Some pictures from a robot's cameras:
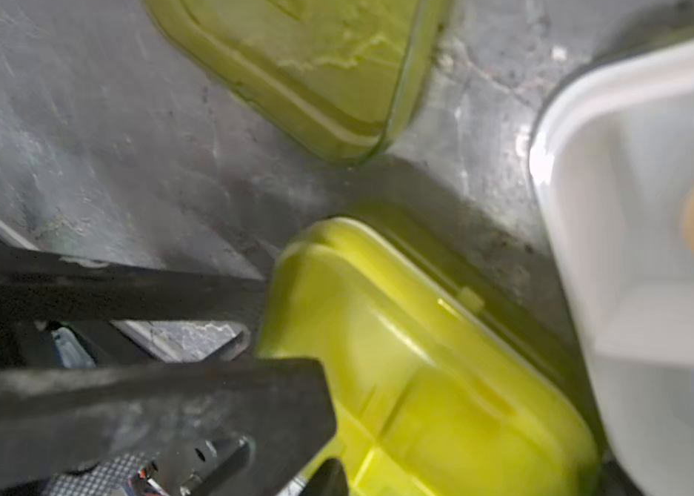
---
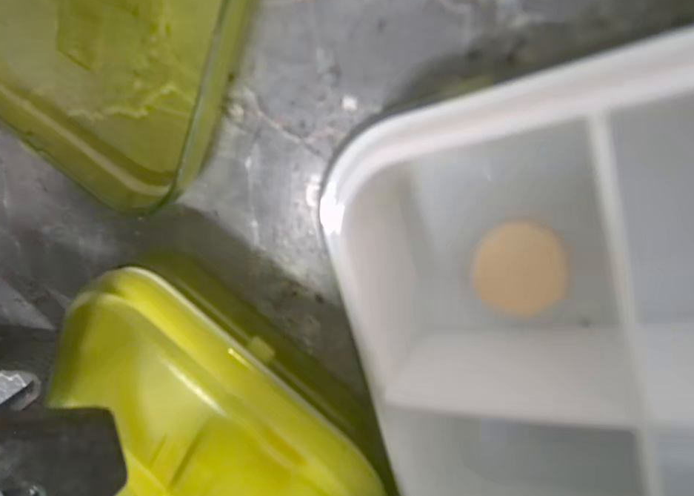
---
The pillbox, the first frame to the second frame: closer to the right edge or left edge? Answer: left edge
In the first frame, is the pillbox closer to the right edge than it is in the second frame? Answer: yes
